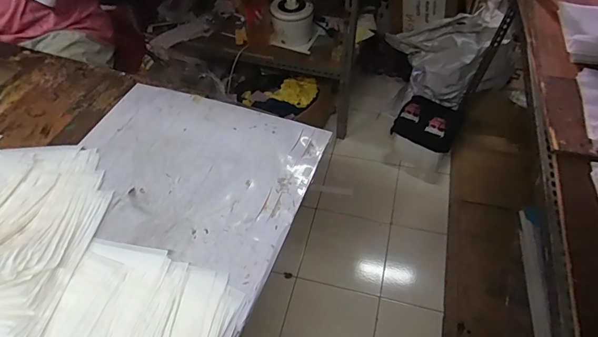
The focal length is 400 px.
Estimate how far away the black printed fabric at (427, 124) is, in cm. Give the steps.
Opposite edges: (399, 112), (457, 135)
True size ≈ 26.2 cm
Size in the image = √((457 − 399)² + (135 − 112)²) = 62 px
Depth = focal length × true size ÷ size in the image = 400 × 26.2 ÷ 62 = 169.0 cm
